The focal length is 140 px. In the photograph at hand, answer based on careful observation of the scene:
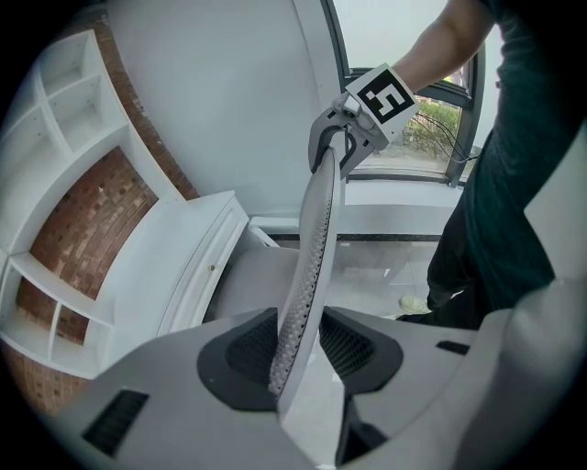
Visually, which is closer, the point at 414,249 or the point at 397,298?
the point at 397,298

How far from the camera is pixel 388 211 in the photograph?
79.1 centimetres

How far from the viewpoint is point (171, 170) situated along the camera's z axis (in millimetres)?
742

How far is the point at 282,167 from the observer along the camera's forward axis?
0.719 metres

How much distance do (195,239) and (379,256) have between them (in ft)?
3.644

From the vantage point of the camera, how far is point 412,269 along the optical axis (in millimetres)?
805

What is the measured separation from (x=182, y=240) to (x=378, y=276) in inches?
44.08

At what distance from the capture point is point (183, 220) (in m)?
0.503

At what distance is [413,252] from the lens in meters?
0.867

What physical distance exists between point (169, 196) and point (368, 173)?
4.286 feet

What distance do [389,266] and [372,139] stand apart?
38.45 inches

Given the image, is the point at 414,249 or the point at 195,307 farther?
the point at 414,249

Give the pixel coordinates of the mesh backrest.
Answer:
[316,229]

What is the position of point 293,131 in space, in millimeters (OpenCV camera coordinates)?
(-3, -483, 553)

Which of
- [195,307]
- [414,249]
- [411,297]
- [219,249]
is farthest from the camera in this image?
[414,249]

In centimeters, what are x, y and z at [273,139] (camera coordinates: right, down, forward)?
(-10.3, -47.6, 59.6)

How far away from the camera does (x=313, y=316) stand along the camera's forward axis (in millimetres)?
86

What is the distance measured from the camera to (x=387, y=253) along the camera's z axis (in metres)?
0.927
